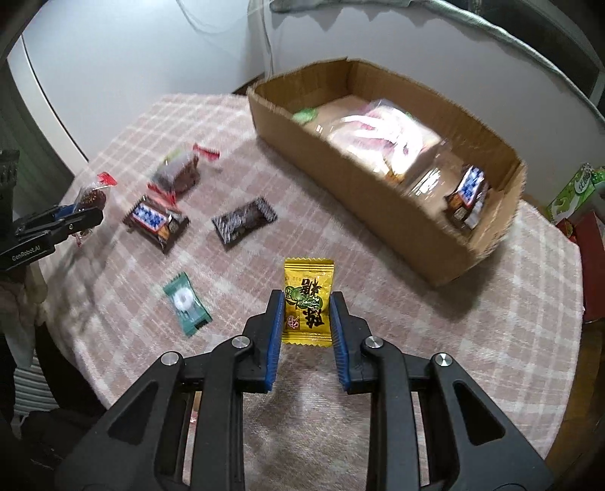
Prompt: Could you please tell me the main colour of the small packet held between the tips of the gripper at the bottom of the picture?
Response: Mostly yellow

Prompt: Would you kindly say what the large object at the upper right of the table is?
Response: It is an open cardboard box with some packaged items inside.

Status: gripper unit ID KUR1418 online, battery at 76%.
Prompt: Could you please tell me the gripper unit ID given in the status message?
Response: KUR1418

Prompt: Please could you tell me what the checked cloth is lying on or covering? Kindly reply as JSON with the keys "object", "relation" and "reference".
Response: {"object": "checked cloth", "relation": "on", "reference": "table"}

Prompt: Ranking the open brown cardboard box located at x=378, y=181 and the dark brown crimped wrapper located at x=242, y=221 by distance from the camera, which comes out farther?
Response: The dark brown crimped wrapper.

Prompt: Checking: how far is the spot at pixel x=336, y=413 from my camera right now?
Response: 0.121m.

